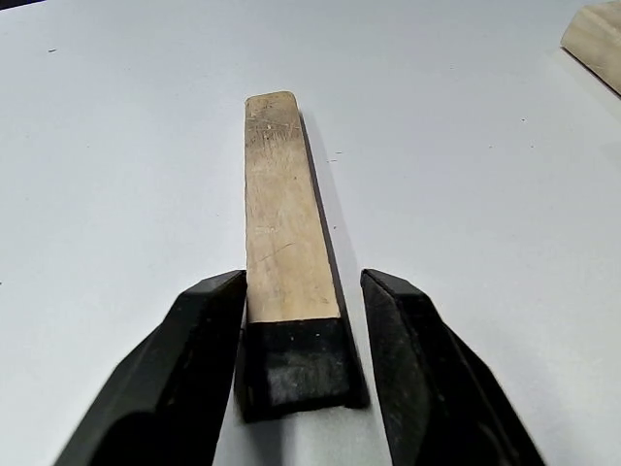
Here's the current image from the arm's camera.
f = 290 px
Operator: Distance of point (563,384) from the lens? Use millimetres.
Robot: ~91 mm.
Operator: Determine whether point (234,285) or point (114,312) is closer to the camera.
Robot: Point (234,285).
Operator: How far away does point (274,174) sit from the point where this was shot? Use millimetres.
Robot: ~124 mm.
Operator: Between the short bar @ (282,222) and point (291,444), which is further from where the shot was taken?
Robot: The short bar @ (282,222).
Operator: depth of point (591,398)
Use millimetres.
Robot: ~88 mm.
